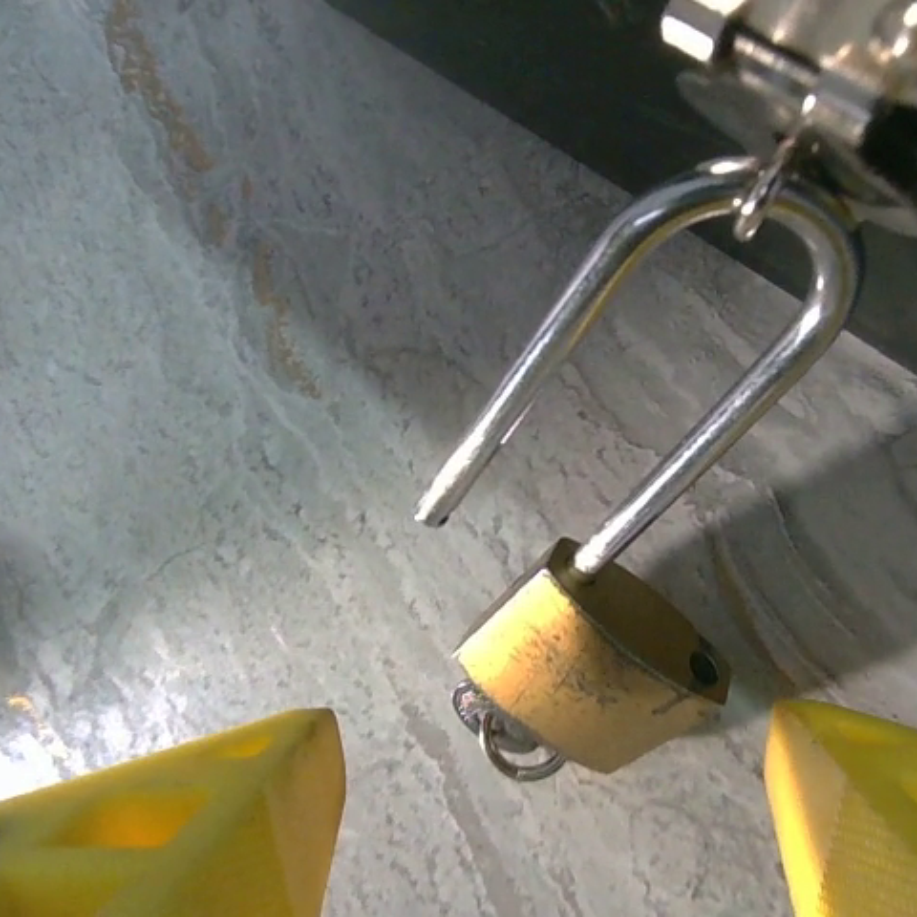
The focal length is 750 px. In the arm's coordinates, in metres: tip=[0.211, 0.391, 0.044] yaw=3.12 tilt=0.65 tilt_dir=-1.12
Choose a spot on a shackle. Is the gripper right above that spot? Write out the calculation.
Shackle: at (736, 413)
Where the gripper would land: (572, 729)
Error right in the image ≈ 0.025 m
Error up in the image ≈ 0.037 m
Image right, in the arm's axes = (cos(yaw), sin(yaw)) = (cos(3.12), sin(3.12)) = (-1.000, 0.022)
Image up, in the arm's axes = (-sin(yaw), cos(yaw)) = (-0.022, -1.000)
Move = error right * image right + error up * image up = 0.025 * (-1.000, 0.022) + 0.037 * (-0.022, -1.000) = (-0.026, -0.036) m
Target = tip + move = (0.211, 0.391) + (-0.026, -0.036) = (0.185, 0.355) m
Distance to move = sqrt((-0.026)^2 + (-0.036)^2) = 0.044 m
Lined up (within 0.02 m)? 0.044 >= 0.02, so no
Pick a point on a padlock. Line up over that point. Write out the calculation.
Padlock: at (591, 660)
Where the gripper would land: (572, 729)
Error right in the image ≈ 0.005 m
Error up in the image ≈ 0.009 m
Image right, in the arm's axes = (cos(yaw), sin(yaw)) = (cos(3.12), sin(3.12)) = (-1.000, 0.022)
Image up, in the arm's axes = (-sin(yaw), cos(yaw)) = (-0.022, -1.000)
Move = error right * image right + error up * image up = 0.005 * (-1.000, 0.022) + 0.009 * (-0.022, -1.000) = (-0.005, -0.009) m
Target = tip + move = (0.211, 0.391) + (-0.005, -0.009) = (0.206, 0.382) m
Distance to move = sqrt((-0.005)^2 + (-0.009)^2) = 0.010 m
Lined up before moving (within 0.02 m)? 0.010 < 0.02, so yes
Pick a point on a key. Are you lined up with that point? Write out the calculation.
Key: at (503, 740)
Where the gripper would land: (572, 729)
Error right in the image ≈ -0.017 m
Error up in the image ≈ -0.006 m
Image right, in the arm's axes = (cos(yaw), sin(yaw)) = (cos(3.12), sin(3.12)) = (-1.000, 0.022)
Image up, in the arm's axes = (-sin(yaw), cos(yaw)) = (-0.022, -1.000)
Move = error right * image right + error up * image up = -0.017 * (-1.000, 0.022) + (-0.006) * (-0.022, -1.000) = (0.017, 0.006) m
Target = tip + move = (0.211, 0.391) + (0.017, 0.006) = (0.228, 0.397) m
Distance to move = sqrt(0.017^2 + 0.006^2) = 0.018 m
Lined up (within 0.02 m)? 0.018 < 0.02, so yes
